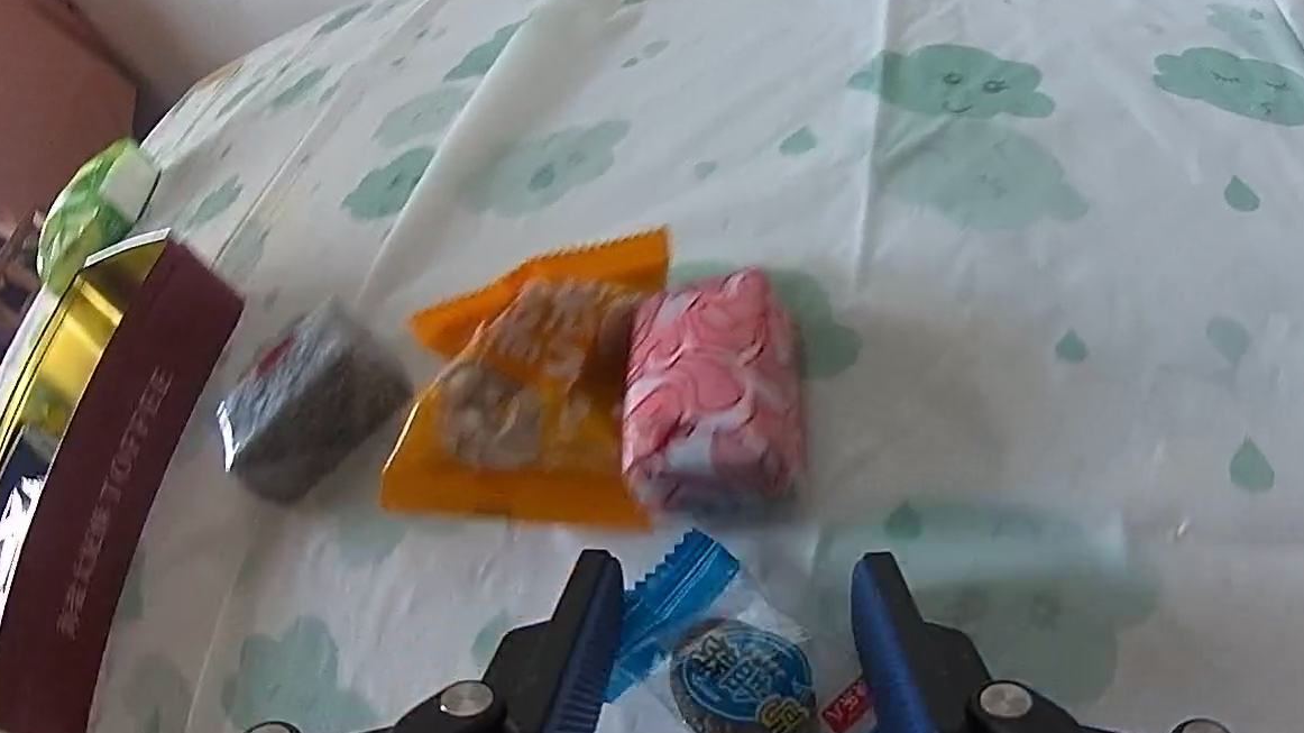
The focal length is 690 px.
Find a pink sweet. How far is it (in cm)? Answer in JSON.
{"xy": [712, 412], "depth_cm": 13.0}
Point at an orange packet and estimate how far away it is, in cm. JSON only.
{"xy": [519, 427], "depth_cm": 14.5}
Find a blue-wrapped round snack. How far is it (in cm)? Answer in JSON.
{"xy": [743, 686], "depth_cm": 10.3}
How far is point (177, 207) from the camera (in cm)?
37.8
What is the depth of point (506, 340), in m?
0.15
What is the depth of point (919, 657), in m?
0.09
